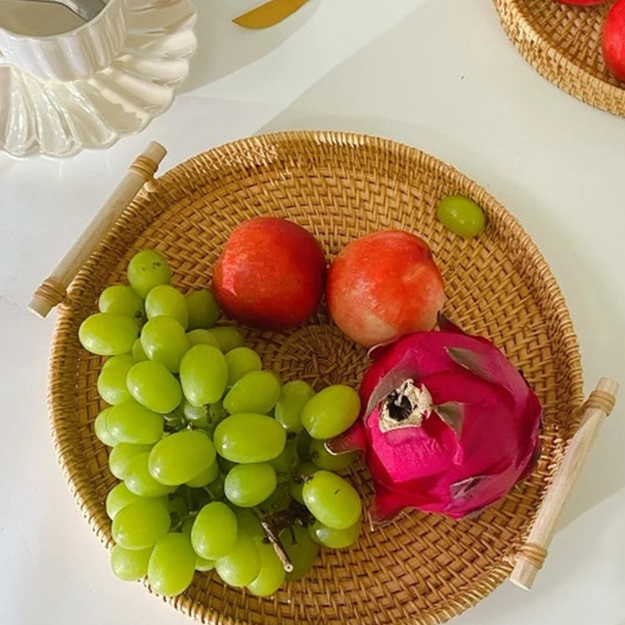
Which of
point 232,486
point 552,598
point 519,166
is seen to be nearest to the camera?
point 232,486

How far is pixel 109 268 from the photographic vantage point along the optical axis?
0.69 metres

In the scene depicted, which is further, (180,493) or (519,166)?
(519,166)

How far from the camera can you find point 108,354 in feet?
1.94

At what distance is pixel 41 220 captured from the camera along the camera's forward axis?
73 cm

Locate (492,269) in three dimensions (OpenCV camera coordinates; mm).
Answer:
(155, -37, 688)

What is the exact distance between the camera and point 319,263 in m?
0.64

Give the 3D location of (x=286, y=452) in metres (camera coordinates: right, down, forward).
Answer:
(-0.02, 0.10, 0.56)

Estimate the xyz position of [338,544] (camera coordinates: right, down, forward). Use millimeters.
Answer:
(18, 163, 560)

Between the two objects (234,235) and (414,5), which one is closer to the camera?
(234,235)

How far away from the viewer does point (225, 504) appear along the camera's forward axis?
0.52 metres

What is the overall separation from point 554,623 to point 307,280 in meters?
0.33

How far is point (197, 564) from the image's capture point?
0.53m

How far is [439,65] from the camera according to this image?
78 cm

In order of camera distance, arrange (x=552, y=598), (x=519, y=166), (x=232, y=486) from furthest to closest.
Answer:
(x=519, y=166) → (x=552, y=598) → (x=232, y=486)

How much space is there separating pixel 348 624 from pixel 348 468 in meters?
0.12

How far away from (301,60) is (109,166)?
212mm

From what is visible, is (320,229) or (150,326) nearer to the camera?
(150,326)

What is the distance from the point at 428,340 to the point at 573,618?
26 centimetres

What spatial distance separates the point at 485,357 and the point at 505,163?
29cm

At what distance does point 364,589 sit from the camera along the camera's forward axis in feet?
1.94

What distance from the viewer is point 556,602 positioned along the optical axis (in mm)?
618

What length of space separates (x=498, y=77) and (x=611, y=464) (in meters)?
0.38
